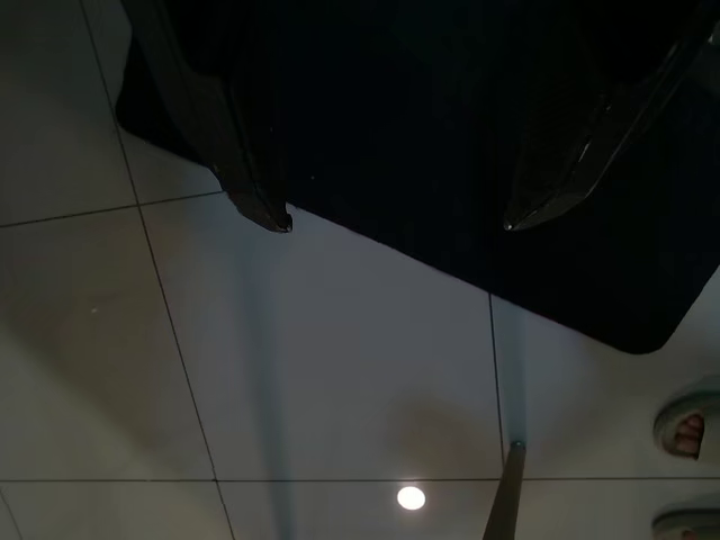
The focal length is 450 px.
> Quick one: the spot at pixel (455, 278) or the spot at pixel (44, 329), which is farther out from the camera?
The spot at pixel (44, 329)
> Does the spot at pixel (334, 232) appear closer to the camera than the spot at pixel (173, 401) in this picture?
Yes
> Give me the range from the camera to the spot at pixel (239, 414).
914 millimetres
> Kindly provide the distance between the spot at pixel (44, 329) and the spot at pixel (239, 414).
472 millimetres
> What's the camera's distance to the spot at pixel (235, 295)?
847 millimetres
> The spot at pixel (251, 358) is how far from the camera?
873 millimetres
